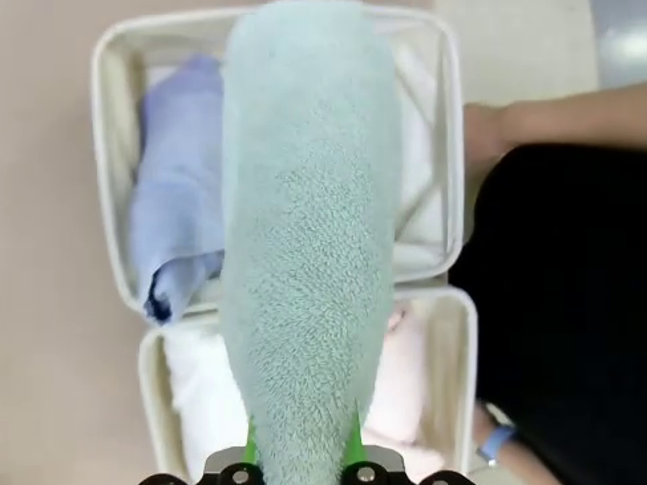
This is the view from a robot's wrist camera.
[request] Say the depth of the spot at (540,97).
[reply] about 57.9 inches
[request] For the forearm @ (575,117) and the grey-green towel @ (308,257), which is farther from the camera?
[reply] the forearm
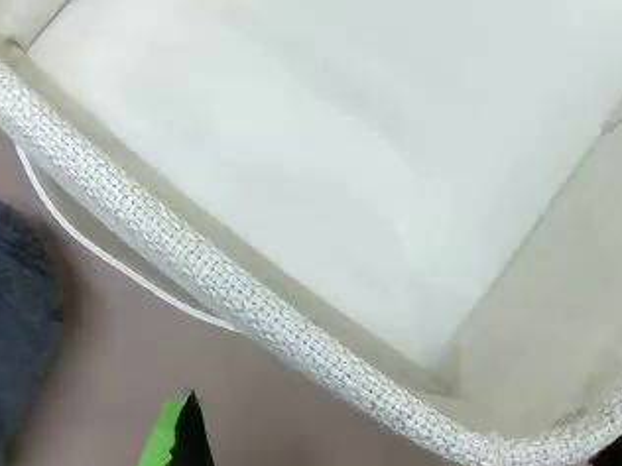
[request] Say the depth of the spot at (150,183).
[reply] about 9.8 inches
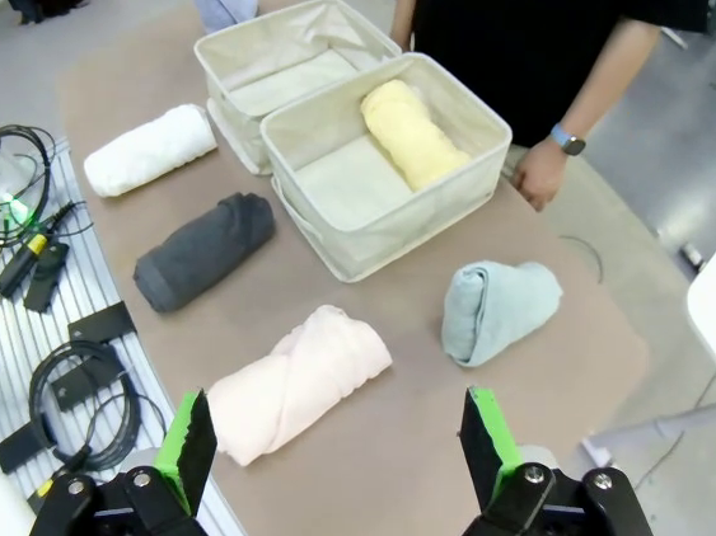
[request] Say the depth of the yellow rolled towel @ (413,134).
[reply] about 25.1 inches
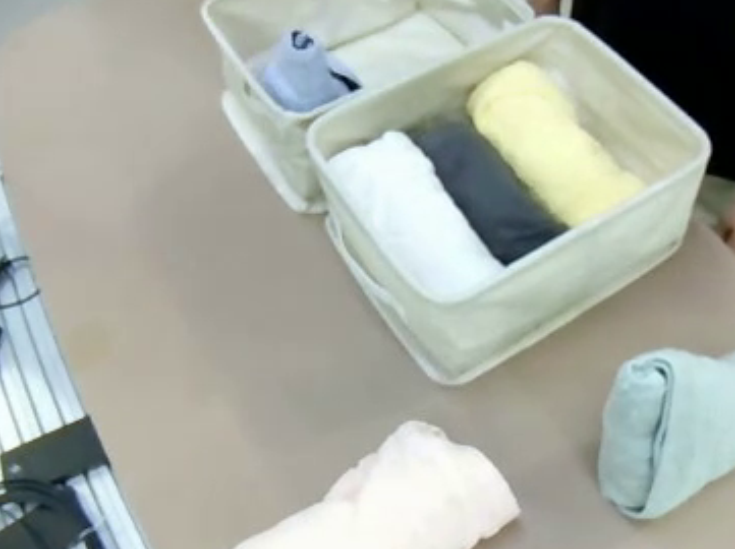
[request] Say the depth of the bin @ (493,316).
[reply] about 21.4 inches
